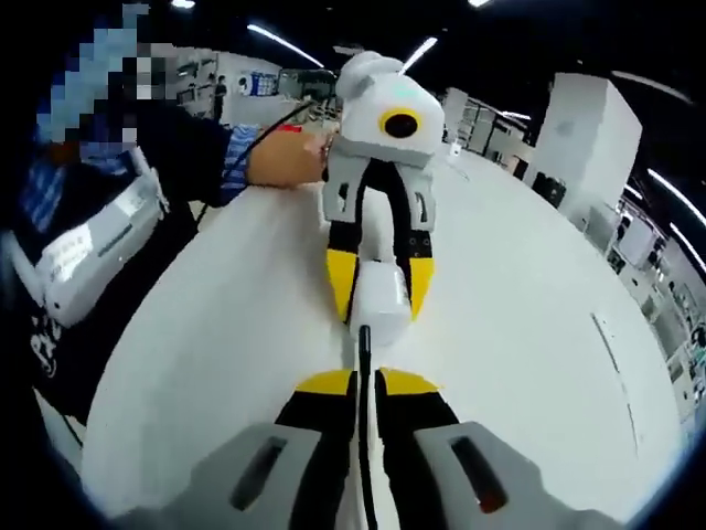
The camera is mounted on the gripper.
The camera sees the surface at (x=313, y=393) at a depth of 0.08 m.
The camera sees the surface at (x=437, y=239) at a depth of 0.30 m.
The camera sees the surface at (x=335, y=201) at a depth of 0.17 m.
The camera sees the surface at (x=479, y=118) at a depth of 4.70 m.
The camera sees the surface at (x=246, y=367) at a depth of 0.12 m.
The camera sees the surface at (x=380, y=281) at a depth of 0.16 m.
